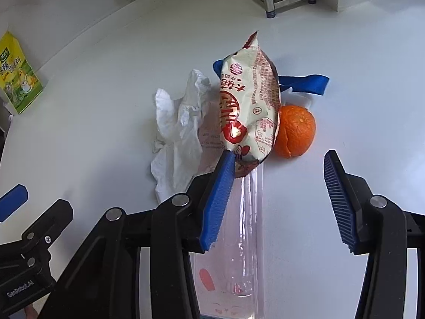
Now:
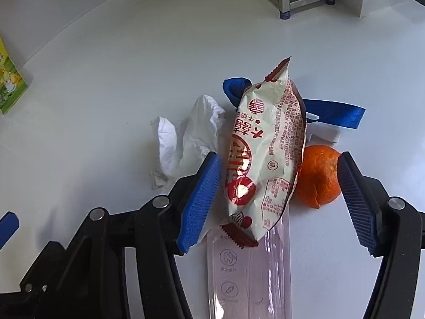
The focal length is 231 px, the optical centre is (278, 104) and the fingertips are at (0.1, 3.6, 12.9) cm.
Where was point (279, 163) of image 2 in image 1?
[262, 108]
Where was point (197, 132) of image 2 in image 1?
[189, 100]
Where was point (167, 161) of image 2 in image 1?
[165, 125]
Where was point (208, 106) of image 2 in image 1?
[195, 76]
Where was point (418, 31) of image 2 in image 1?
[395, 20]
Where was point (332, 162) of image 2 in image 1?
[301, 116]
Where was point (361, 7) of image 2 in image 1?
[338, 2]
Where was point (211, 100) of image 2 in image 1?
[198, 72]
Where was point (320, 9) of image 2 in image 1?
[303, 8]
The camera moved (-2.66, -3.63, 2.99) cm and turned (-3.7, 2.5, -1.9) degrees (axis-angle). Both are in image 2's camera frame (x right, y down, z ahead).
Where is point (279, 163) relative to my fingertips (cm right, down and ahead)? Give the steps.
Match in image 1: (262, 108)
Lens distortion: small
Without the rotation = (262, 108) rotated by (3.7, -2.5, 1.9) degrees = (252, 92)
Disparity in y = 92 - 163 = -71 px
Pixels from centre = 92 - 104 = -12 px
Depth = (focal length * move down - pixels from centre * move ahead) / disparity = (231 * (-3.63) - (-12) * 2.99) / (-71) = (-838.53 - (-35.88)) / (-71) = -802.65 / (-71) = 11.3 cm
Right of the camera = (x - centre x) * depth / focal length = (279 - 278) * 11.3 / 231 = 0.0 cm
Down from the camera = (y - centre y) * depth / focal length = (163 - 104) * 11.3 / 231 = 2.9 cm
From the fingertips = (right, down, depth) - fingertips = (0.0, 2.9, 11.3) - (0.1, 3.6, 12.9) = (-0.1, -0.7, -1.6) cm
Would closing now pinch that exact spot? maybe
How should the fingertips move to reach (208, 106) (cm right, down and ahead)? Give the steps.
Match in image 1: (195, 76)
Lens distortion: small
Without the rotation = (195, 76) rotated by (3.7, -2.5, 1.9) degrees = (184, 57)
Disparity in y = 57 - 106 = -49 px
Pixels from centre = 57 - 104 = -47 px
Depth = (focal length * move down - pixels from centre * move ahead) / disparity = (231 * (-3.63) - (-47) * 2.99) / (-49) = (-838.53 - (-140.53)) / (-49) = -698 / (-49) = 14.2 cm
Right of the camera: about -4.5 cm
Down from the camera: about 0.2 cm
From the fingertips = (right, down, depth) - fingertips = (-4.5, 0.2, 14.2) - (0.1, 3.6, 12.9) = (-4.6, -3.4, 1.3) cm
Would closing now pinch that exact spot? no
